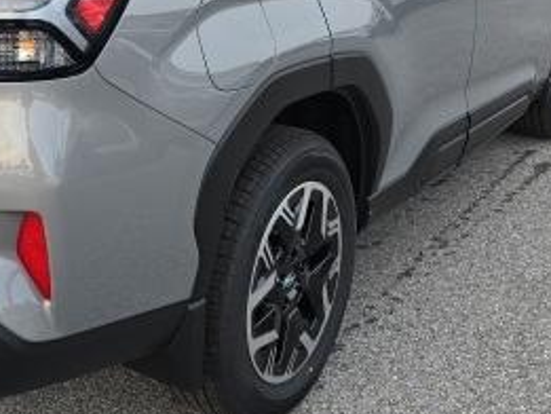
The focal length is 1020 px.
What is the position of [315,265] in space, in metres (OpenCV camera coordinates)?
(0.10, 0.15, 2.75)

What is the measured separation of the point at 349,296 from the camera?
3140mm

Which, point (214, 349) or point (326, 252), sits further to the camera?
point (326, 252)

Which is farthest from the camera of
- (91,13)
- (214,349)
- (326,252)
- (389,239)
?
(389,239)

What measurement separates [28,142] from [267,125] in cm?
71

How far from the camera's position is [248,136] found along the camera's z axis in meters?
2.26

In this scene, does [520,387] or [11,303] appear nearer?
[11,303]

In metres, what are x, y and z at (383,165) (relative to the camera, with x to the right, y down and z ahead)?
(0.31, -0.12, 3.03)

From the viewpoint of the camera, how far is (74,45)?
1.80 meters

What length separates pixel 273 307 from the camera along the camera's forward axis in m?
2.58

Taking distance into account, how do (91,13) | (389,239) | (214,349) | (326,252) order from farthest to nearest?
(389,239)
(326,252)
(214,349)
(91,13)

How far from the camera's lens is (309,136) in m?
2.58

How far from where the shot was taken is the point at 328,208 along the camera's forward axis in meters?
2.75

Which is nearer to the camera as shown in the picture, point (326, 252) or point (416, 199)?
point (326, 252)

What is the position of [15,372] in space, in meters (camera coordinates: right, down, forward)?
(-0.49, 0.32, 1.92)

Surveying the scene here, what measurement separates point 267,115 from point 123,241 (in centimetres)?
51

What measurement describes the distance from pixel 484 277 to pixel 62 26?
7.25 feet

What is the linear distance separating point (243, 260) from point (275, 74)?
43 cm

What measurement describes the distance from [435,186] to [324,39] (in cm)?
212

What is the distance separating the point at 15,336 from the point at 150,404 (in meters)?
0.93

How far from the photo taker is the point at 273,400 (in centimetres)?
262

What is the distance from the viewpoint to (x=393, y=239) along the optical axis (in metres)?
3.91

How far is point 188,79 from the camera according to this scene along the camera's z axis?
80.9 inches
